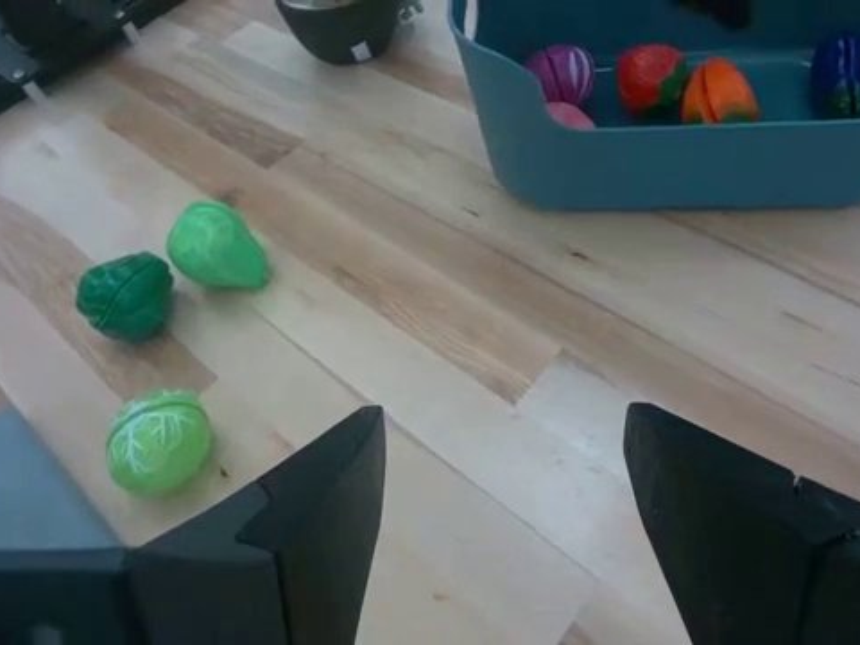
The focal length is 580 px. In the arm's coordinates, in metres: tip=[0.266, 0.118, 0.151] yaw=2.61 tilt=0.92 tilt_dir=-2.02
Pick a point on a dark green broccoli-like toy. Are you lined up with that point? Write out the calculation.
Dark green broccoli-like toy: pixel (124, 285)
Spot straight below the gripper: (518, 574)
Offset right in the image ≈ -0.216 m
Offset up in the image ≈ 0.152 m
Image right, in the arm's axes = (cos(yaw), sin(yaw)) = (cos(2.61), sin(2.61)) = (-0.862, 0.507)
Image up, in the arm's axes = (-sin(yaw), cos(yaw)) = (-0.507, -0.862)
Move = offset right × image right + offset up × image up = -0.216 × (-0.862, 0.507) + 0.152 × (-0.507, -0.862) = (0.109, -0.241) m
Target = tip + move = (0.266, 0.118) + (0.109, -0.241) = (0.375, -0.123) m
Length of the move = √(0.109² + (-0.241)²) = 0.265 m
Lined up (within 0.02 m)? 0.265 ≥ 0.02, so no
